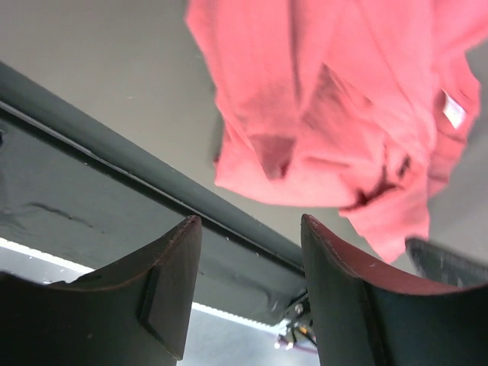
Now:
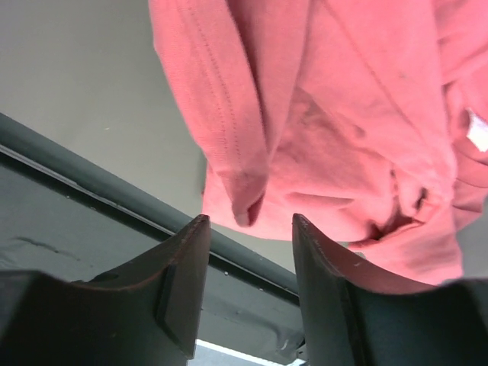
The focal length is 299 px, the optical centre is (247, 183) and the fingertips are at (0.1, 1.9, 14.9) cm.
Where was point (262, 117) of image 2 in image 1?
[296, 87]
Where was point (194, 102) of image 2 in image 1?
[238, 71]
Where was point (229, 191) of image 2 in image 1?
[258, 152]
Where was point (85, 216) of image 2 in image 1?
[100, 184]
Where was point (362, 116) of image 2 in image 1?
[371, 89]
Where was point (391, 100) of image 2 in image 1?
[394, 77]
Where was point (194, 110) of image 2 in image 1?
[237, 78]
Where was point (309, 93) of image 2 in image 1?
[330, 69]
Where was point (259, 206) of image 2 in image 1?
[289, 164]
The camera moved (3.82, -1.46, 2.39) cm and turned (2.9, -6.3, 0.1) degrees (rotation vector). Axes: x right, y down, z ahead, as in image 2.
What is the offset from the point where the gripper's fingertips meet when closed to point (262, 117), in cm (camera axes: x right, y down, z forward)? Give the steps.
Same point in image 1: (296, 87)
Lens distortion: small
Corrected for the turn = (296, 87) rotated by (-2.9, 6.3, -0.1) degrees = (329, 101)
Shift in x = 329 − 262 = 67 px
Pixels from centre = 329 − 247 = 82 px
Depth = (focal length × move right − pixels from centre × move ahead) ÷ shift = (299 × 3.82 − 82 × 2.39) ÷ 67 = (1142.18 − 195.98) ÷ 67 = 946.2 ÷ 67 = 14.1 cm
Right of the camera = (x − centre x) × depth ÷ focal length = (262 − 247) × 14.1 ÷ 299 = 0.7 cm
Down from the camera = (y − centre y) × depth ÷ focal length = (117 − 183) × 14.1 ÷ 299 = -3.1 cm
Offset = (right, down, depth) − fingertips = (0.7, -3.1, 14.1) − (0.1, 1.9, 14.9) = (0.6, -5.0, -0.8) cm
Between the fingers? no
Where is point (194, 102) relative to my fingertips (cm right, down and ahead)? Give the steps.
Same point in image 1: (238, 71)
Lens distortion: small
Corrected for the turn = (238, 71) rotated by (-2.9, 6.3, -0.1) degrees = (271, 88)
Shift in x = 271 − 194 = 77 px
Pixels from centre = 271 − 247 = 24 px
Depth = (focal length × move right − pixels from centre × move ahead) ÷ shift = (299 × 3.82 − 24 × 2.39) ÷ 77 = (1142.18 − 57.36) ÷ 77 = 1084.82 ÷ 77 = 14.1 cm
Right of the camera = (x − centre x) × depth ÷ focal length = (194 − 247) × 14.1 ÷ 299 = -2.5 cm
Down from the camera = (y − centre y) × depth ÷ focal length = (102 − 183) × 14.1 ÷ 299 = -3.8 cm
Offset = (right, down, depth) − fingertips = (-2.5, -3.8, 14.1) − (0.1, 1.9, 14.9) = (-2.6, -5.7, -0.8) cm
Between the fingers? no
